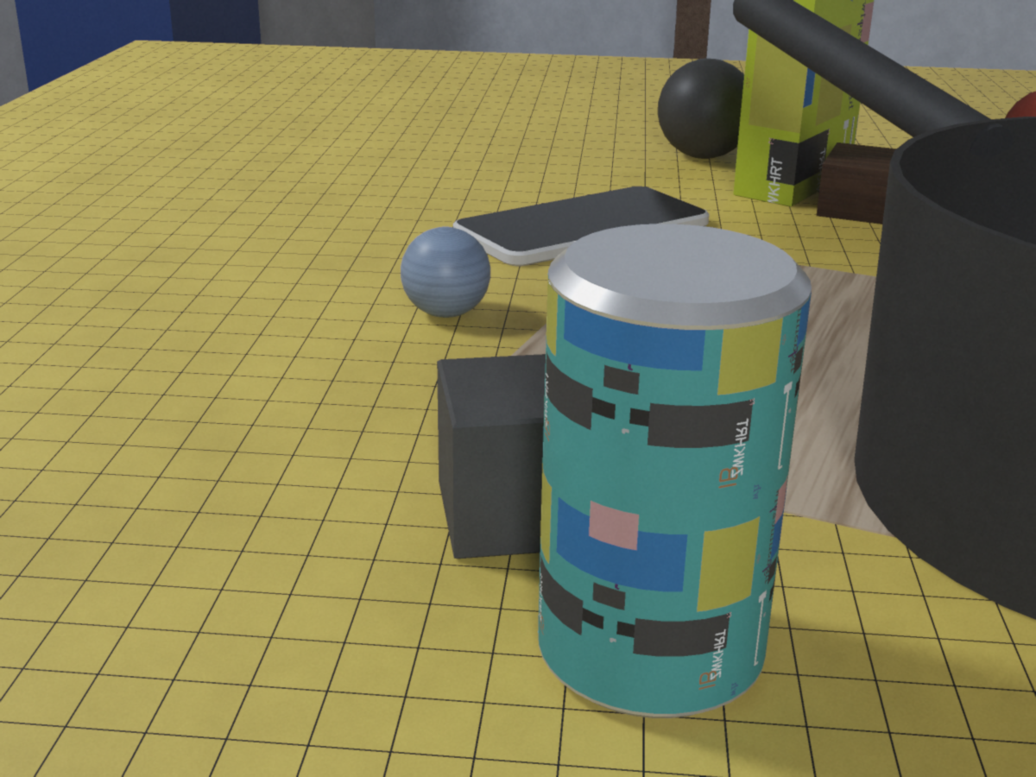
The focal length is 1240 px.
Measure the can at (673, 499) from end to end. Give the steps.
True size ~ 13.2 cm
Endpoints: (667, 717), (681, 224)
Size in pixels = sqrt((681 - 667)**2 + (717 - 224)**2) = 493 px
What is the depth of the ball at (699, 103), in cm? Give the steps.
True size ~ 6.5 cm
Endpoints: (694, 157), (704, 59)
Size in pixels = sqrt((704 - 694)**2 + (157 - 59)**2) = 99 px
Distance from the camera = focal length * true size / size in pixels = 1240 * 6.5 / 99 = 81.4 cm
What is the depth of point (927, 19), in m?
2.79
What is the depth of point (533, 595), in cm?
39.1
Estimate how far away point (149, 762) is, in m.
0.32
